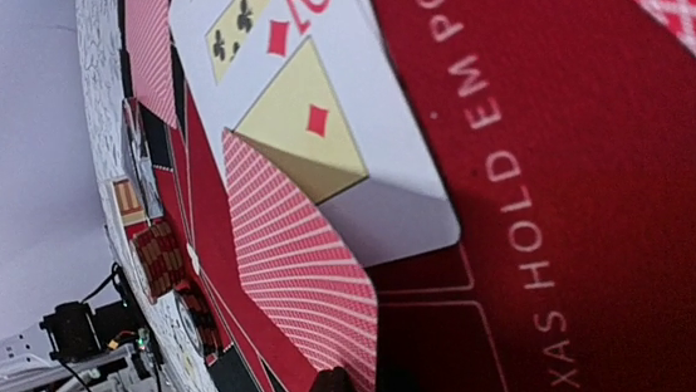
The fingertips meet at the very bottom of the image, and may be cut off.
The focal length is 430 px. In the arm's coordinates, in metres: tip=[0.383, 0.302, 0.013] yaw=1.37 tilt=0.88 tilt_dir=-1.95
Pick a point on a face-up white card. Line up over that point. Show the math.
Face-up white card: at (312, 93)
Spot straight below the gripper: (374, 375)
Offset right in the picture ≈ -0.017 m
Offset up in the picture ≈ 0.066 m
Picture right, in the arm's axes = (cos(yaw), sin(yaw)) = (cos(1.37), sin(1.37)) = (0.199, 0.980)
Picture up, in the arm's axes = (-sin(yaw), cos(yaw)) = (-0.980, 0.199)
Move = offset right × picture right + offset up × picture up = -0.017 × (0.199, 0.980) + 0.066 × (-0.980, 0.199) = (-0.068, -0.004) m
Target = tip + move = (0.383, 0.302) + (-0.068, -0.004) = (0.315, 0.298) m
Distance to move = √((-0.068)² + (-0.004)²) = 0.068 m
Already lined up (within 0.02 m)? 0.068 ≥ 0.02, so no
